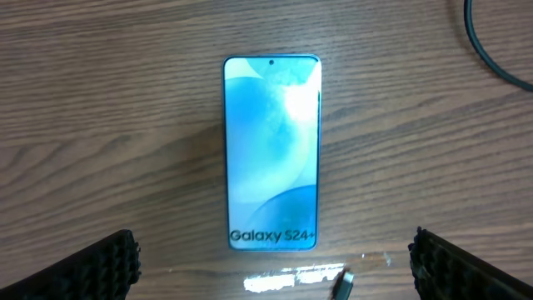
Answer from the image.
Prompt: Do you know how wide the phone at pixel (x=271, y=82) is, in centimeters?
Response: I'd put it at 7.4cm.

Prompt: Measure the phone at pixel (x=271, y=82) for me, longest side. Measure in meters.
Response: 0.158m end to end.

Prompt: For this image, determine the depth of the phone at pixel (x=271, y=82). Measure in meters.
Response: Close to 0.207m.

